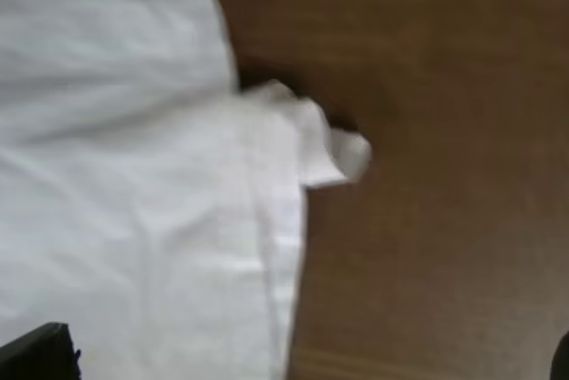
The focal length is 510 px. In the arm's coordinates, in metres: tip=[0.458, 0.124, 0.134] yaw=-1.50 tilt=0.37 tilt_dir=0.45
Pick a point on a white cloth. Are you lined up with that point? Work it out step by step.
White cloth: at (57, 180)
Going straight down, the gripper lands at: (359, 214)
Error right in the image: about -0.151 m
Error up in the image: about 0.013 m
Image right, in the arm's axes = (cos(yaw), sin(yaw)) = (cos(-1.50), sin(-1.50)) = (0.071, -0.997)
Image up, in the arm's axes = (-sin(yaw), cos(yaw)) = (0.997, 0.071)
Move = error right * image right + error up * image up = -0.151 * (0.071, -0.997) + 0.013 * (0.997, 0.071) = (0.002, 0.151) m
Goal = tip + move = (0.458, 0.124) + (0.002, 0.151) = (0.460, 0.275) m
Length of the move = sqrt(0.002^2 + 0.151^2) = 0.151 m
Lined up (within 0.02 m)? 0.151 >= 0.02, so no
